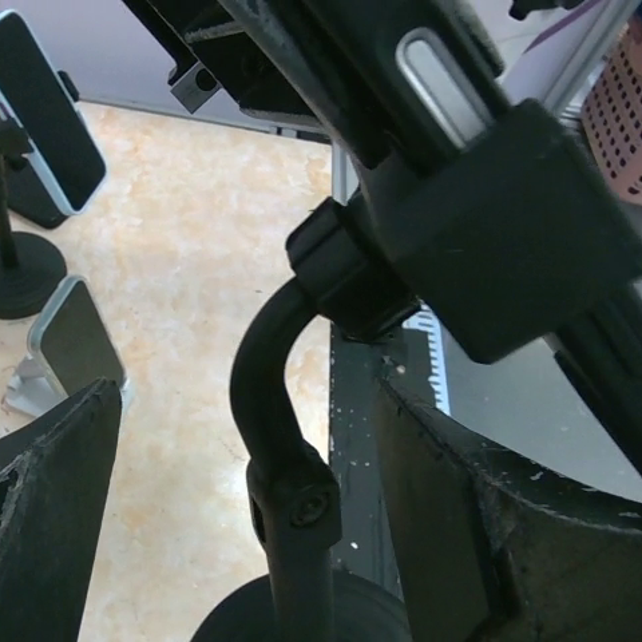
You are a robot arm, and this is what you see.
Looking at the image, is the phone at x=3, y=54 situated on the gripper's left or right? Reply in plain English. From what I can see, left.
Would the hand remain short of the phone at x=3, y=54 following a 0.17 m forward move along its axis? Yes
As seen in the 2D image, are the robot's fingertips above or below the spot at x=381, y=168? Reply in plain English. The robot's fingertips appear below the spot at x=381, y=168 in the 2D image.
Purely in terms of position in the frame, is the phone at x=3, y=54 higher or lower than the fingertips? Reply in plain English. The phone at x=3, y=54 is higher in the frame.
